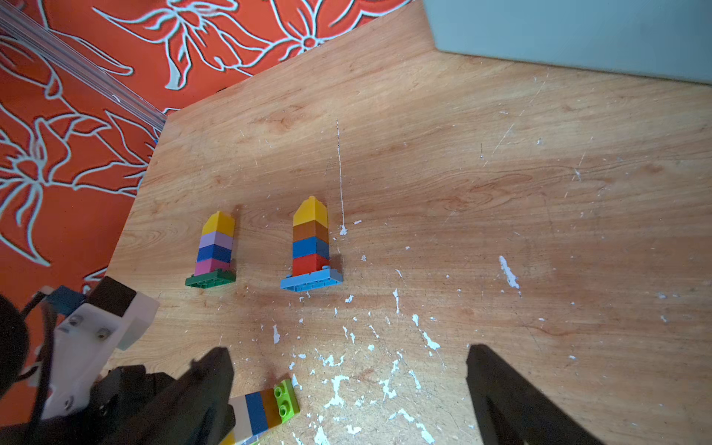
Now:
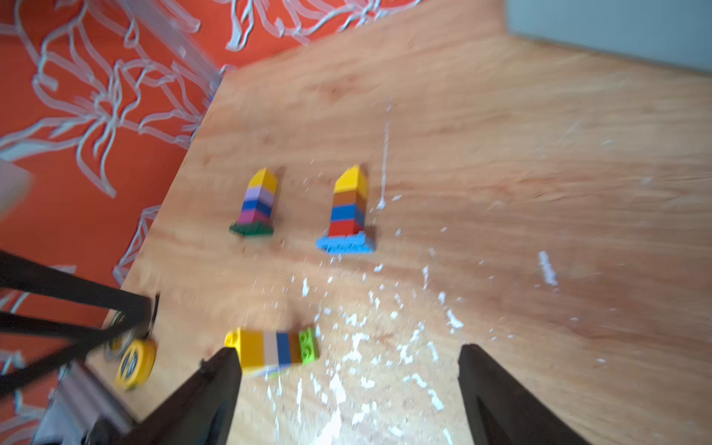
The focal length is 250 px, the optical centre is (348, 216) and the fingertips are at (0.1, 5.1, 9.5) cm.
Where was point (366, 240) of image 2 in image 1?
[332, 272]
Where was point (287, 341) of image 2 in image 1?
[261, 402]
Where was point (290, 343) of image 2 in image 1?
[264, 403]
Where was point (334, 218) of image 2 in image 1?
[296, 254]
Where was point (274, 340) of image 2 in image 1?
[245, 406]
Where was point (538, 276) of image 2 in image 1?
[501, 281]
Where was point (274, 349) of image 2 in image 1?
[246, 417]
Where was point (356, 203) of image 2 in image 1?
[317, 234]
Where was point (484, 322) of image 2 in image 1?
[459, 339]
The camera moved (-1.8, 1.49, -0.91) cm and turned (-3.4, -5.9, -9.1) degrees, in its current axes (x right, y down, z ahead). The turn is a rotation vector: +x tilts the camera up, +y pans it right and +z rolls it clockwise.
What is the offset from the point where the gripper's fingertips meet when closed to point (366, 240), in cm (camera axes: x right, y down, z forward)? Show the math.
In image 1: (332, 272)
Lens distortion: small
With the camera's turn undone = (332, 272) rotated by (3.4, 5.9, 9.1) degrees = (350, 255)
Disparity in x = 350 - 366 = -16 px
Pixels from centre = 350 - 348 = 2 px
Depth = (focal length * move right - pixels from centre * move ahead) / disparity = (250 * (-1.8) - 2 * (-0.91)) / (-16) = (-450 - (-1.82)) / (-16) = -448.18 / (-16) = 28.0 cm
Right of the camera ~ 2.1 cm
Down from the camera ~ 2.5 cm
From the fingertips = (right, down, depth) - fingertips = (2.1, 2.5, 28.0) - (0.1, 5.1, 9.5) = (2.0, -2.6, 18.5) cm
Between the fingers? no
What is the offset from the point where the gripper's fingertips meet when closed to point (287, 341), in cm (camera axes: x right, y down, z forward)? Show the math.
In image 1: (261, 402)
Lens distortion: small
With the camera's turn undone = (261, 402) rotated by (3.4, 5.9, 9.1) degrees = (267, 361)
Disparity in x = 267 - 287 = -20 px
Pixels from centre = 267 - 348 = -81 px
Depth = (focal length * move right - pixels from centre * move ahead) / disparity = (250 * (-1.8) - (-81) * (-0.91)) / (-20) = (-450 - 73.71) / (-20) = -523.71 / (-20) = 26.2 cm
Right of the camera ~ -6.3 cm
Down from the camera ~ 12.2 cm
From the fingertips = (right, down, depth) - fingertips = (-6.3, 12.2, 26.2) - (0.1, 5.1, 9.5) = (-6.4, 7.1, 16.7) cm
Between the fingers? no
